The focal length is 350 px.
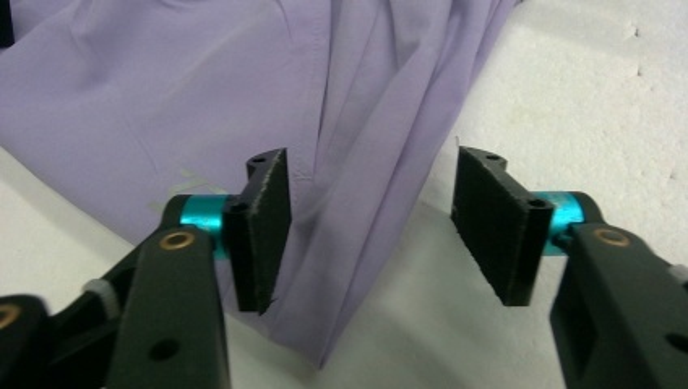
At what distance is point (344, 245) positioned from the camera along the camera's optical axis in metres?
0.092

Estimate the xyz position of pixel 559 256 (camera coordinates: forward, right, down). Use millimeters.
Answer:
(94, 58, 17)

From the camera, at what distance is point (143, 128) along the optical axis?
0.407ft

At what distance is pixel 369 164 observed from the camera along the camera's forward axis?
0.097 m

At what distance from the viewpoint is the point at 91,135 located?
0.127 meters

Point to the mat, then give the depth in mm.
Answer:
(584, 89), 121 mm

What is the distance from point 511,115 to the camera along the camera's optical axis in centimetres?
12.1

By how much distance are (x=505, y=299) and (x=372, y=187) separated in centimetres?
4.2

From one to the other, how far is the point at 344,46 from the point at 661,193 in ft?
0.348

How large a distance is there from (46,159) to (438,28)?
144 mm

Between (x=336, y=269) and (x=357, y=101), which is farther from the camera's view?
(x=357, y=101)

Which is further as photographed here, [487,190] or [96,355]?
[487,190]

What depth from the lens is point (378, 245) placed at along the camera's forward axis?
0.314 ft

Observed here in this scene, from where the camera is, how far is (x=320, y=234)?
0.093m

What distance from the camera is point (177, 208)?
0.255ft

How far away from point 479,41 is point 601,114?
0.049m

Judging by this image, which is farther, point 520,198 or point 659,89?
point 659,89

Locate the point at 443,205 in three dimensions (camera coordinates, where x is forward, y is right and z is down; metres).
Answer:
(0.111, 0.032, 0.003)
